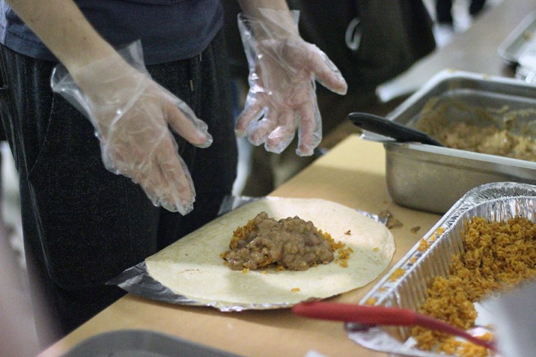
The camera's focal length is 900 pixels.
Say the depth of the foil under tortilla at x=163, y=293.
about 106.0 centimeters
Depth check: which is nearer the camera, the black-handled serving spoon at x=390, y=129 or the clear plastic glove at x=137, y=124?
the clear plastic glove
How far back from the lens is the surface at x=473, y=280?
about 105.3 centimeters
